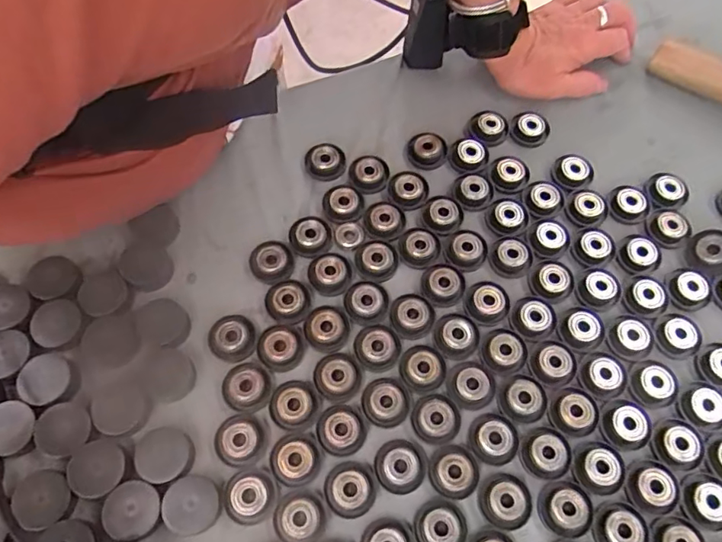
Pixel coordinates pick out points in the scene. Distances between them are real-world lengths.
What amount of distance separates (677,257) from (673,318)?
5.3 centimetres

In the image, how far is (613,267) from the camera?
0.390 m

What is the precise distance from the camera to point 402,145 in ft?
1.429

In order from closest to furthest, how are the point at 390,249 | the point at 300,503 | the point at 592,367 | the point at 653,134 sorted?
the point at 300,503
the point at 592,367
the point at 390,249
the point at 653,134

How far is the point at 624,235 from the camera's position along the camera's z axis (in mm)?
404

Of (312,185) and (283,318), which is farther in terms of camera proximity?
(312,185)

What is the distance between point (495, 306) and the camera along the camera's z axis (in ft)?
1.215

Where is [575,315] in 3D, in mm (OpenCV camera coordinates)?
(152, 32, 370)

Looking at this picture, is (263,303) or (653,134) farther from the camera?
(653,134)

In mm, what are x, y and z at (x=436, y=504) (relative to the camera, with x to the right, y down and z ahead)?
(46, 143, 319)

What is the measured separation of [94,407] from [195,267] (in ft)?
0.381

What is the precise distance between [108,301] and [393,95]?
0.926ft

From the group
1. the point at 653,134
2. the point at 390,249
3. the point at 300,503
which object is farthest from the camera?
the point at 653,134

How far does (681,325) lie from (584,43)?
0.246 metres

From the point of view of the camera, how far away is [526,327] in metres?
0.367

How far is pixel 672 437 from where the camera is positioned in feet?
1.101

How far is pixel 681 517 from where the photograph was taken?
31.8cm

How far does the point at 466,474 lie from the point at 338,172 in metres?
0.245

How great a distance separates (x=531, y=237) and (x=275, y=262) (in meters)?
0.193

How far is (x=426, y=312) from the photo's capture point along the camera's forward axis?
14.57 inches

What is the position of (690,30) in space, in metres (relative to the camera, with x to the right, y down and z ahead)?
(0.307, -0.224, 0.491)

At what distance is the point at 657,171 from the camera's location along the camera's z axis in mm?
423

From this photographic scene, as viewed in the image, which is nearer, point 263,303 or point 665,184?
point 263,303
